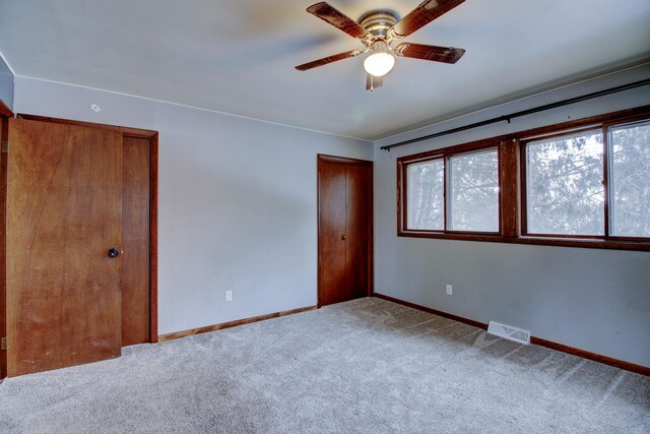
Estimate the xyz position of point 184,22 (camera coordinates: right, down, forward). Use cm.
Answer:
(-84, -116, 184)

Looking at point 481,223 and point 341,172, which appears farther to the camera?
point 341,172

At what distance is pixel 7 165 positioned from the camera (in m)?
2.37

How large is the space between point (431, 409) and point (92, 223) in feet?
9.93

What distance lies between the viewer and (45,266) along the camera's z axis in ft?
8.13

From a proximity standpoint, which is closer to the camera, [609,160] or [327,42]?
[327,42]

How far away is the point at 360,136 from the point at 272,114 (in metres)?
1.51

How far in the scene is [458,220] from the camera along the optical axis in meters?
3.73

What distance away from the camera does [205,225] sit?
3330 millimetres

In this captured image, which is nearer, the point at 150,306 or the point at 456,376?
the point at 456,376

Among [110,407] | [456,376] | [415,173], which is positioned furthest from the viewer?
[415,173]

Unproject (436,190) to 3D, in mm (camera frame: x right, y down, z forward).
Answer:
(1443, -343, 3984)

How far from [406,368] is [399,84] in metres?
2.42

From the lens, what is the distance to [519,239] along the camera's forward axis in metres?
3.09

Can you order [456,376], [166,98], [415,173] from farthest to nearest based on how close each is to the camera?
[415,173] > [166,98] > [456,376]

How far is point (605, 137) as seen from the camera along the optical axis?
8.47ft

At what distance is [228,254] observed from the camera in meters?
3.47

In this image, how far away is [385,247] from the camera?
15.1 ft

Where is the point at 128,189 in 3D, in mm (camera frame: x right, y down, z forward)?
(-1932, -270, 3020)

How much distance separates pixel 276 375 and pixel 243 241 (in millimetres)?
1622

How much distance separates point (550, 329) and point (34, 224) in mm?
4565

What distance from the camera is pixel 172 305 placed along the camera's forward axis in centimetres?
313

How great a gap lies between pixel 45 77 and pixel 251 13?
81.5 inches
